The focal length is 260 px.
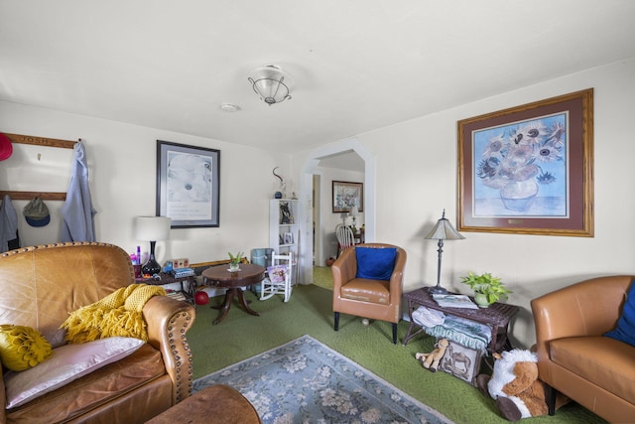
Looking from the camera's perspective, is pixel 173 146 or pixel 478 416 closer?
pixel 478 416

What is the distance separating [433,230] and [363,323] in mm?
1240

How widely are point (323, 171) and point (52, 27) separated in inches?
181

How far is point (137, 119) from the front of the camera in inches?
118

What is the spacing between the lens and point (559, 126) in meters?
2.04

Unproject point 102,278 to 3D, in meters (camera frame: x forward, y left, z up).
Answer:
(1.79, 1.48, -0.46)

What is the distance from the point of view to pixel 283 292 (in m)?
3.93

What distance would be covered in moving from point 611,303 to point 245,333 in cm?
288

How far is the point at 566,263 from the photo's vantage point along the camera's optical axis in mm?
2016

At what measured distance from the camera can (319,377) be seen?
6.39ft

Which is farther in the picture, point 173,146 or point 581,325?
point 173,146

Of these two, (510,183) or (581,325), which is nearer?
(581,325)

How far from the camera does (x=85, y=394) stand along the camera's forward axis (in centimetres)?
117

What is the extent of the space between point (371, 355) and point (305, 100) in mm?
2359

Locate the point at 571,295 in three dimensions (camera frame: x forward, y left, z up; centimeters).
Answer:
(172, -167, -55)

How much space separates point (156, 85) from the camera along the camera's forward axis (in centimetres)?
216

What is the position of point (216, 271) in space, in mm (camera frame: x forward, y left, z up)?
(3051, 1179, -697)

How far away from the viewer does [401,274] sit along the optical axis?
8.05 feet

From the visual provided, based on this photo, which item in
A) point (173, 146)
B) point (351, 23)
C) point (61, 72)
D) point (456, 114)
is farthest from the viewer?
point (173, 146)

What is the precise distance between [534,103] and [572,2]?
101 cm

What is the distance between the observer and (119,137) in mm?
3070

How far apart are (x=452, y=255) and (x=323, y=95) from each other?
200 centimetres

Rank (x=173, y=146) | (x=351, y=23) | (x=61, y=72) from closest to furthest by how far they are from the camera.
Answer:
(x=351, y=23), (x=61, y=72), (x=173, y=146)
